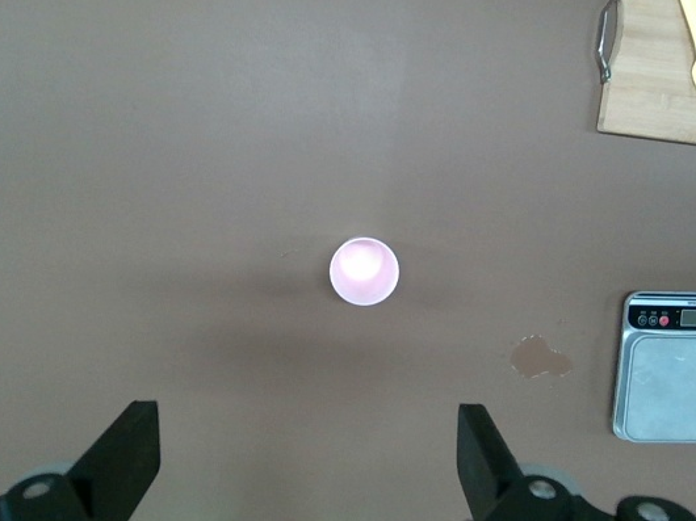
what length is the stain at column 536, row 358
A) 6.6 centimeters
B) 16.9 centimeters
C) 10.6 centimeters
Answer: A)
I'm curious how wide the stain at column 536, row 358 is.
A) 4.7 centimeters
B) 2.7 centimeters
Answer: A)
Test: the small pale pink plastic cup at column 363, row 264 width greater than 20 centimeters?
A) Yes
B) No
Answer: B)
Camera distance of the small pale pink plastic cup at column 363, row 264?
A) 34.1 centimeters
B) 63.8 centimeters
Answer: B)
